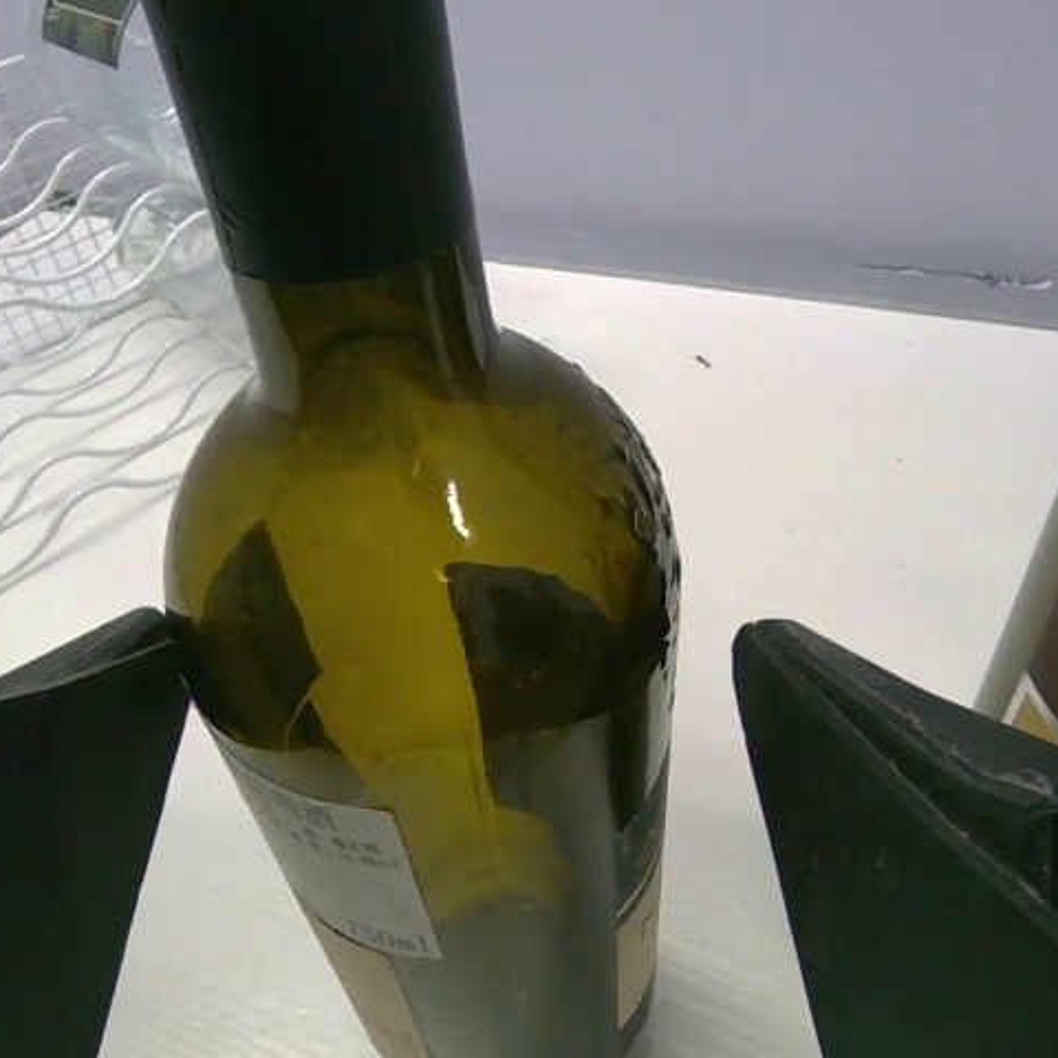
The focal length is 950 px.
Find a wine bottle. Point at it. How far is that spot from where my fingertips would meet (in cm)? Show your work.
Where the fingertips would meet: at (459, 642), depth ≈ 14.9 cm
Wine bottle: at (422, 552), depth ≈ 10.9 cm
Forward = object depth - fingertip depth = 10.9 - 14.9 = -4.0 cm
Right of the fingertips ≈ -0.4 cm
Down from the fingertips ≈ -1.5 cm
Total distance = √(forward² + right² + down²) = √((-4.0)² + (-0.4)² + (-1.5)²) = 4.3 cm
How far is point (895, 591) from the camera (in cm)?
36.2
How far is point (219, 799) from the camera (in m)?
0.329
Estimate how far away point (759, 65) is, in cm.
48.6
